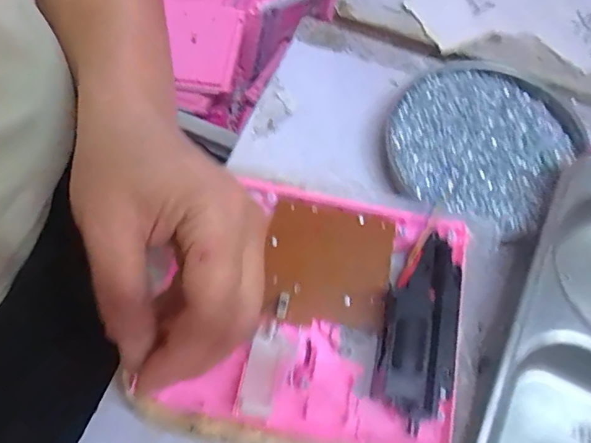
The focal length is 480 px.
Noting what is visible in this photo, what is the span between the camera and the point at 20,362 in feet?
1.29

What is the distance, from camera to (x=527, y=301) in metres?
0.28

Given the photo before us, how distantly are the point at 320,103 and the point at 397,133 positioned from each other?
0.225 ft

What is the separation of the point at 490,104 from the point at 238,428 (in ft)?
0.91

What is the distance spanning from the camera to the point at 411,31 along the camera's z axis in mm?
390

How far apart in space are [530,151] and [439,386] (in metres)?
0.18

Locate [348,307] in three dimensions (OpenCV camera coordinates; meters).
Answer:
(0.030, 0.048, 0.273)

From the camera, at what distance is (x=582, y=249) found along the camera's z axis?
12.62 inches

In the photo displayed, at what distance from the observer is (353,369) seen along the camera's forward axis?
264mm

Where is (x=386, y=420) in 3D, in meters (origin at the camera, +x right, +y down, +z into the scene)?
(0.048, 0.104, 0.254)

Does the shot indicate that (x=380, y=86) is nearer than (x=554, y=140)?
No

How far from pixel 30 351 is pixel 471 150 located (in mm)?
384

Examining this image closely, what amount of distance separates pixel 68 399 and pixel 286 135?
11.16 inches

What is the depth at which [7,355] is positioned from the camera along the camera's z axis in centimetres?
39.2

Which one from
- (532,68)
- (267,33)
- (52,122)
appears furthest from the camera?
(267,33)

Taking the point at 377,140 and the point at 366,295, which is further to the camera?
the point at 377,140

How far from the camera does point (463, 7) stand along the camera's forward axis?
1.319ft

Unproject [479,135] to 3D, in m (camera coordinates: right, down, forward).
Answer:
(0.131, -0.061, 0.345)

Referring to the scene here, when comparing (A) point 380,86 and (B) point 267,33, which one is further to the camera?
(B) point 267,33

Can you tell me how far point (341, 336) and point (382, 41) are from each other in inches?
9.89

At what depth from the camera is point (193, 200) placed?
0.19 metres

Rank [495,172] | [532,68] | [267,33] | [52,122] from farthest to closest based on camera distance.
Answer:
1. [267,33]
2. [532,68]
3. [495,172]
4. [52,122]

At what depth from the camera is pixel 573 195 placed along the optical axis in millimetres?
309
